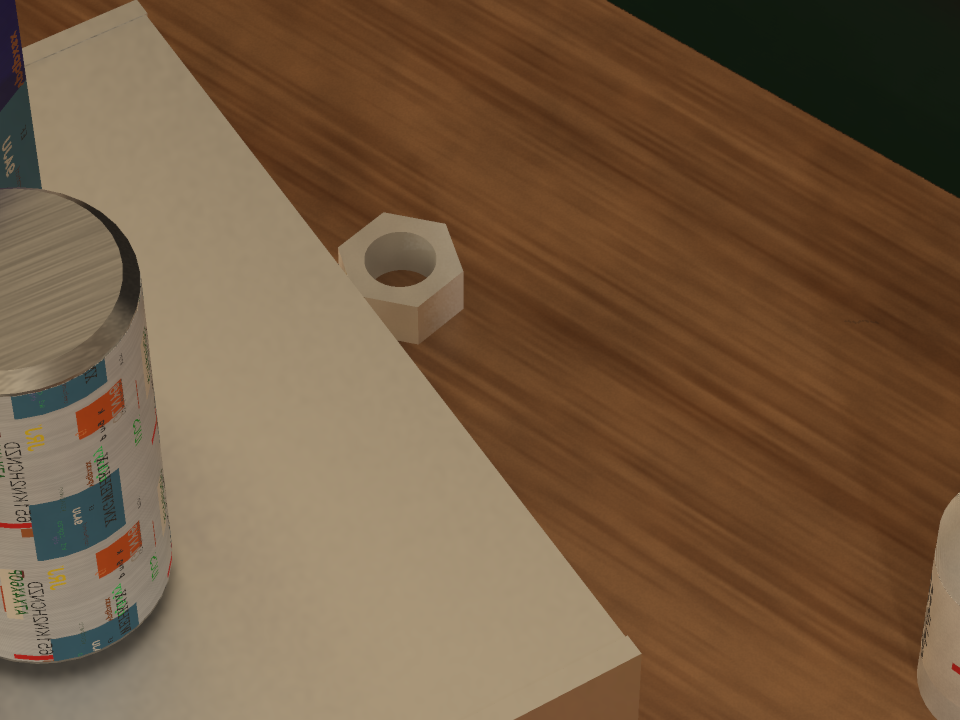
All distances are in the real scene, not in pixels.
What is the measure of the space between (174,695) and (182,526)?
0.055 m

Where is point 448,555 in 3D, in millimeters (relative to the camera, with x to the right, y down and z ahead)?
(-8, 53, 1011)

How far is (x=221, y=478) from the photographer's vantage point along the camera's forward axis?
40.45 inches

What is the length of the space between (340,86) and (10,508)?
1.506ft

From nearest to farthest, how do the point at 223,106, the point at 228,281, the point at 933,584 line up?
the point at 228,281 < the point at 933,584 < the point at 223,106

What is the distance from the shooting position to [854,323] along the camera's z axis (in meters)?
1.294

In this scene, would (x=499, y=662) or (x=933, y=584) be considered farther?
(x=933, y=584)

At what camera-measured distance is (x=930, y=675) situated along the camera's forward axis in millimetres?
1182

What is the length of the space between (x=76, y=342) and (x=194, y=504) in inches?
5.14

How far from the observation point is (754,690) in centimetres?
119.9

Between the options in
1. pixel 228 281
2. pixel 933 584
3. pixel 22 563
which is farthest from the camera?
pixel 933 584

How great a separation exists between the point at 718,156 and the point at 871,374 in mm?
111

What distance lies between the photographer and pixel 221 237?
3.549ft

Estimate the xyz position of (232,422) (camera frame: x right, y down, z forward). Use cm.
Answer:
(-6.9, 1.7, 104.0)

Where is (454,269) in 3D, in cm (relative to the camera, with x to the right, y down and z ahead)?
(-0.9, -3.1, 128.3)

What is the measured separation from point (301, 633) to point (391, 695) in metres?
0.031

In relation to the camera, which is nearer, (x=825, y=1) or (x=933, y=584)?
(x=933, y=584)

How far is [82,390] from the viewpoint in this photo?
0.905 metres

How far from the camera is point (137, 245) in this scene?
1.080 metres

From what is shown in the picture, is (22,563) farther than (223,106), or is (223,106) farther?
(223,106)

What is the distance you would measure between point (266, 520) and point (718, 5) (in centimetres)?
48.1

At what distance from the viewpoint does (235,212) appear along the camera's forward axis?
108.8 cm

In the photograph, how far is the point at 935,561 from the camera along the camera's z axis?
115.1 cm
